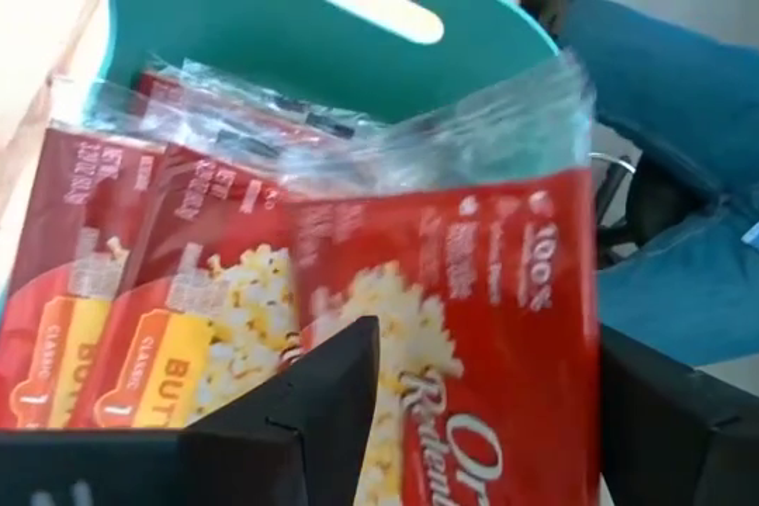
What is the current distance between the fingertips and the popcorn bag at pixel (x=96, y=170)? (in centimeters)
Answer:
about 13.3 cm
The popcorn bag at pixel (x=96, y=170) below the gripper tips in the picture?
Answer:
no
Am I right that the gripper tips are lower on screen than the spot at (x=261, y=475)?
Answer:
no
